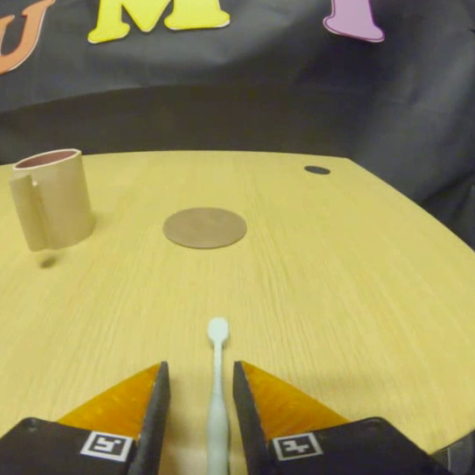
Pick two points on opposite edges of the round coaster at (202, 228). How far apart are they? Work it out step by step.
Actual span ≈ 8.4 cm
Opposite edges: (163, 228), (246, 228)
Span in pixels = 246 - 163 = 83 px
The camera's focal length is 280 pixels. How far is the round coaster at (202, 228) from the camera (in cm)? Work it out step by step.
Distance = focal length * actual span / span in pixels = 280 * 8.4 / 83 = 28.3 cm
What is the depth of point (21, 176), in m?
0.181
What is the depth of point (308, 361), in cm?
13.9
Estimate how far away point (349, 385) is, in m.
0.119
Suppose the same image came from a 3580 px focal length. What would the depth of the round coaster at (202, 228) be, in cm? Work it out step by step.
Distance = focal length * actual span / span in pixels = 3580 * 8.4 / 83 = 362.3 cm
